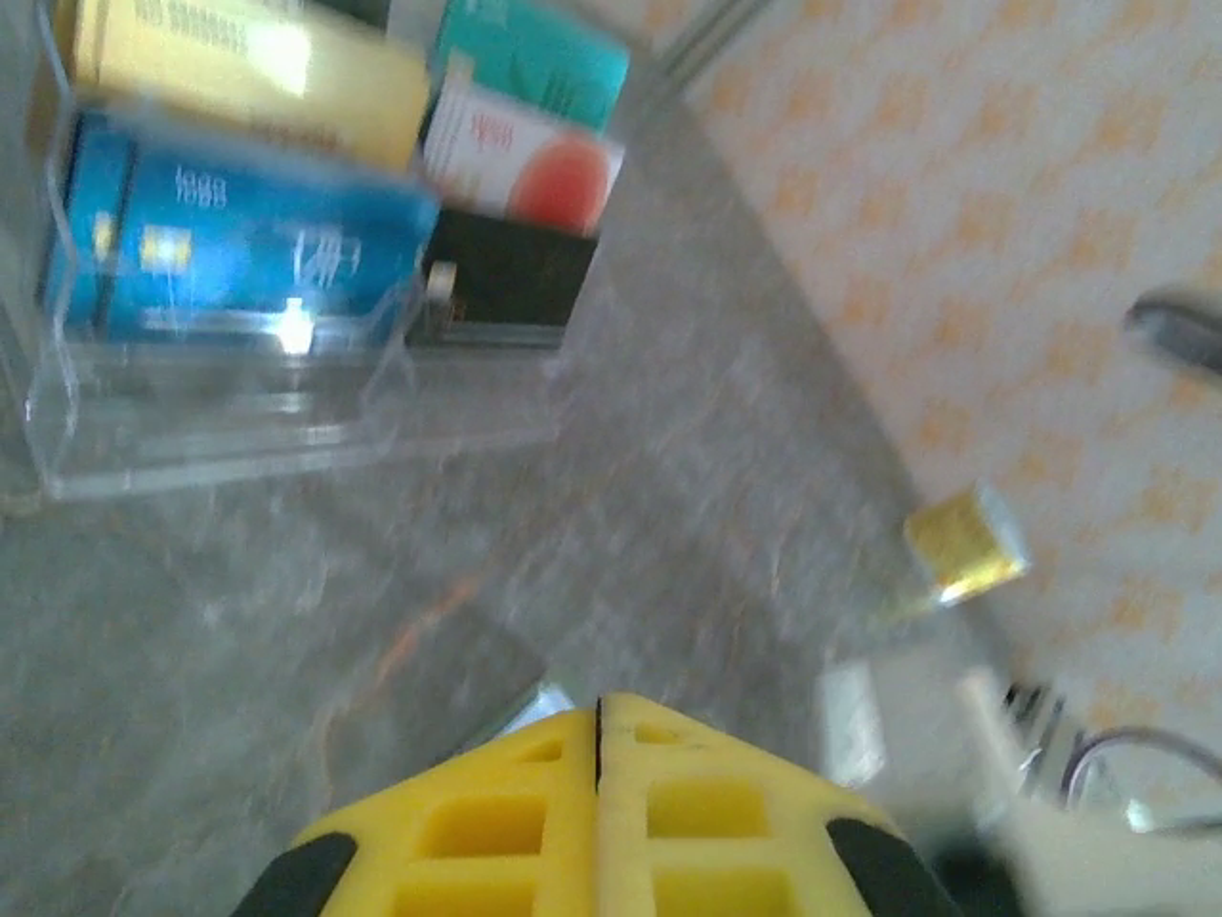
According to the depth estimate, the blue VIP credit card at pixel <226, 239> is one hundred eighty-eight millimetres from the camera.
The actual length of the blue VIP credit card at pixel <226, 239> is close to ninety-four millimetres.
